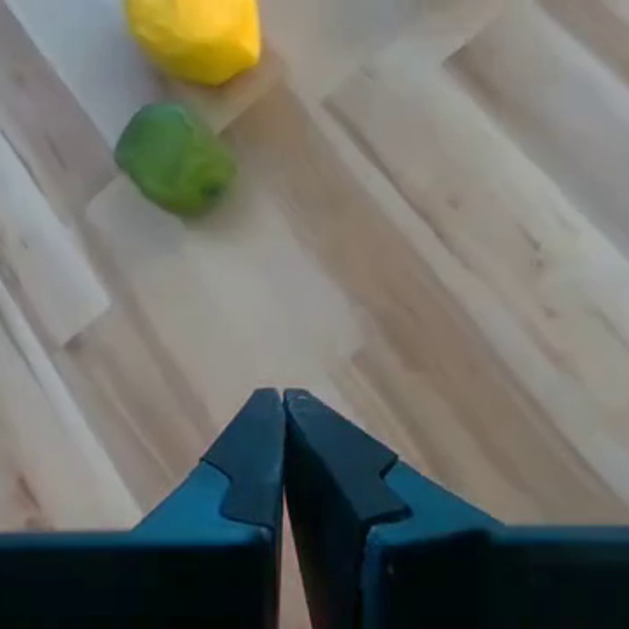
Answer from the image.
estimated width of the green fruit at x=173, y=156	4.9 cm.
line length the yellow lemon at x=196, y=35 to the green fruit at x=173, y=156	5.1 cm.
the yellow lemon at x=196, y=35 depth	22.8 cm.
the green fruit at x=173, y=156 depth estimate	22.6 cm.
